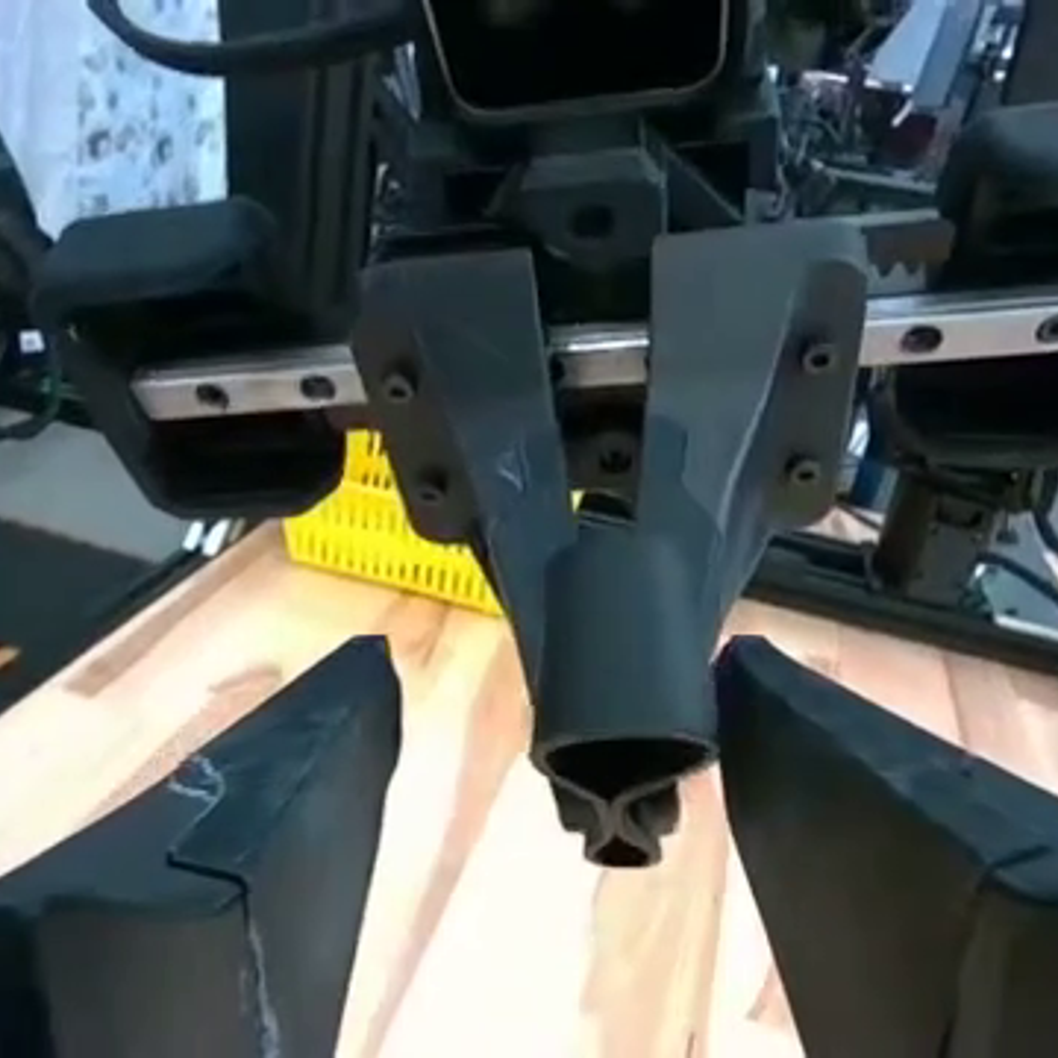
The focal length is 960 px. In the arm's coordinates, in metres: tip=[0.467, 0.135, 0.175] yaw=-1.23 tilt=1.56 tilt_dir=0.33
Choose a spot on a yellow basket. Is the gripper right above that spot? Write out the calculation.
Yellow basket: pixel (351, 539)
Spot straight below the gripper: (571, 683)
Offset right in the picture ≈ -0.055 m
Offset up in the picture ≈ 0.355 m
Picture right, in the arm's axes = (cos(yaw), sin(yaw)) = (cos(-1.23), sin(-1.23)) = (0.334, -0.942)
Picture up, in the arm's axes = (-sin(yaw), cos(yaw)) = (0.942, 0.334)
Move = offset right × picture right + offset up × picture up = -0.055 × (0.334, -0.942) + 0.355 × (0.942, 0.334) = (0.316, 0.170) m
Goal = tip + move = (0.467, 0.135) + (0.316, 0.170) = (0.783, 0.305) m
Length of the move = √(0.316² + 0.170²) = 0.359 m
Lined up (within 0.02 m)? 0.359 ≥ 0.02, so no
